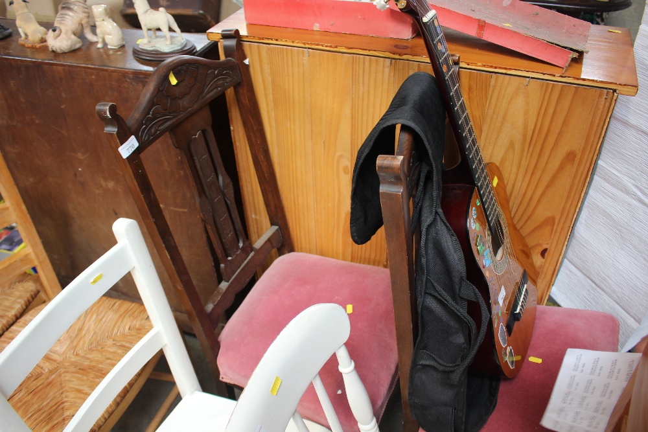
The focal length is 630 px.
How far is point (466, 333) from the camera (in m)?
1.123
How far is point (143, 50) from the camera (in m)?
1.517
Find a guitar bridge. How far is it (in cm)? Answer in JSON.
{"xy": [518, 304], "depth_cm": 133.7}
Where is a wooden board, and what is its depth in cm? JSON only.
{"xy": [470, 48], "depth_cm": 135.2}
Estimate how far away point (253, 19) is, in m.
1.510
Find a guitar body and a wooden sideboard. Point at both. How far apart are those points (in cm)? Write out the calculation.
Guitar body: pixel (494, 276), depth ≈ 123.3 cm
Wooden sideboard: pixel (363, 89), depth ≈ 142.7 cm
Gap across the image ≈ 47.6 cm
Depth gap = 142.7 - 123.3 = 19.4 cm
Distance = sqrt(gap across the image^2 + depth gap^2) = sqrt(47.6^2 + 19.4^2) = 51.4 cm
